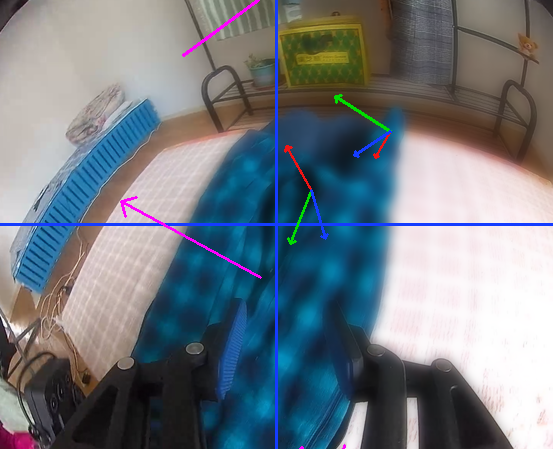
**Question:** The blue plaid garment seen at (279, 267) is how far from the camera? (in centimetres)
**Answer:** 26.2

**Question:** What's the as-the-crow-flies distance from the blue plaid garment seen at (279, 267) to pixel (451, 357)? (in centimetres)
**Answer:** 22.7

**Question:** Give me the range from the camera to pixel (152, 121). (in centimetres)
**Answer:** 173.4

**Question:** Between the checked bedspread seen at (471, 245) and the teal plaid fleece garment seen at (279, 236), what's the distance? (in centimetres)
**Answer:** 26.2

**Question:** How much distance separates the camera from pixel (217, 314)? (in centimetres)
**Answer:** 25.3

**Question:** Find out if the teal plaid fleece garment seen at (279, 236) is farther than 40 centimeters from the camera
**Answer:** nope

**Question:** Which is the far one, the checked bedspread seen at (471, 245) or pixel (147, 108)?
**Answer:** pixel (147, 108)

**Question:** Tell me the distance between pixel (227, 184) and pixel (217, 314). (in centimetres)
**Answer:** 19.1

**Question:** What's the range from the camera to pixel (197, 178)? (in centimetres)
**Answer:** 48.5

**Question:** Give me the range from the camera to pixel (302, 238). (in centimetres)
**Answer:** 25.8

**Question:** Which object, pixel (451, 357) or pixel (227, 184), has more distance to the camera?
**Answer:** pixel (227, 184)

